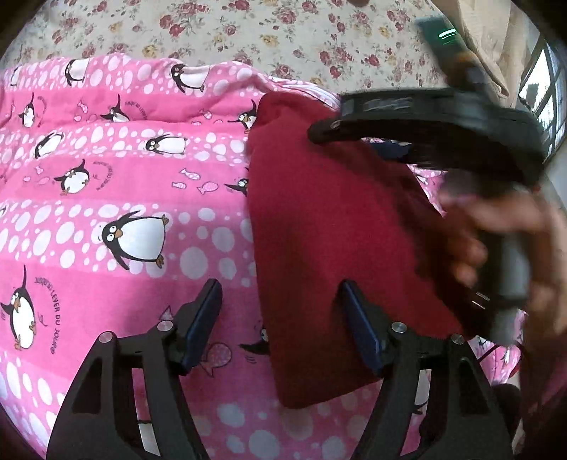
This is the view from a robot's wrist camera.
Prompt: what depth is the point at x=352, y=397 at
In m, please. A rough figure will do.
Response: 0.10 metres

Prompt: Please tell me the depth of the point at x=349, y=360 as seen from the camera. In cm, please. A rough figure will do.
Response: 9 centimetres

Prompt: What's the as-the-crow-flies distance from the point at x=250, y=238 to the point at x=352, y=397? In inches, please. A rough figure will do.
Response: 5 inches

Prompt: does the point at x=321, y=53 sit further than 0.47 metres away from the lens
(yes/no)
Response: no

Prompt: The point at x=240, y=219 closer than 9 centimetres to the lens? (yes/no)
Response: no

